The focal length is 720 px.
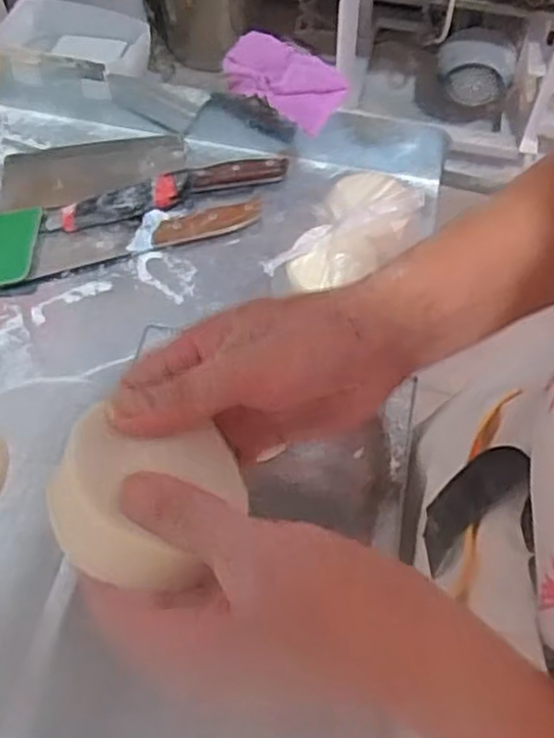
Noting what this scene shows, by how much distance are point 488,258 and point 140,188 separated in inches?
20.40

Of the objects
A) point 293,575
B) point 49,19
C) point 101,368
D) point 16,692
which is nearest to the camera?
point 293,575

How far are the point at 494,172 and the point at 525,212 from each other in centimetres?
172.5

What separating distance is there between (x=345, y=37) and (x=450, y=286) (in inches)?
65.60

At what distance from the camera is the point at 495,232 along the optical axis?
364mm

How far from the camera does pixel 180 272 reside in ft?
2.561

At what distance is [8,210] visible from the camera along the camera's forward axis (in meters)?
0.830

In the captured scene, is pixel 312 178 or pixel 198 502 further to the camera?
pixel 312 178

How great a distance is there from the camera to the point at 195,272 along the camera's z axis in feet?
2.551

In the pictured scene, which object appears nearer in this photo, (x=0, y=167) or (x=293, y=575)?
(x=293, y=575)

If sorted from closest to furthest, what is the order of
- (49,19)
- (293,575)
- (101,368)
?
(293,575) < (101,368) < (49,19)

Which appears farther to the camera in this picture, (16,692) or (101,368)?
(101,368)

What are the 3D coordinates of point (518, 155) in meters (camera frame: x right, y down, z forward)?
(0.680, -0.598, 1.906)

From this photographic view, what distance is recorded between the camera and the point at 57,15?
2.738 ft

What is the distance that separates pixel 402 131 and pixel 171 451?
65.1 centimetres

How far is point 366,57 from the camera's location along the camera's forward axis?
6.724 ft

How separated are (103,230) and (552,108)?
143.3 centimetres

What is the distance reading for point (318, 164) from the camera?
857 millimetres

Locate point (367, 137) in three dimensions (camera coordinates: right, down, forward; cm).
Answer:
(11.4, -29.3, 86.7)

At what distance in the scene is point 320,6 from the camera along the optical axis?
220.3 centimetres

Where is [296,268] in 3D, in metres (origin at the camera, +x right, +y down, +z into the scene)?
(0.020, -0.103, 0.714)

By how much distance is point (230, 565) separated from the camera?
28.7 centimetres

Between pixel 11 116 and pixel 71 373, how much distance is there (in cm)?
36.9
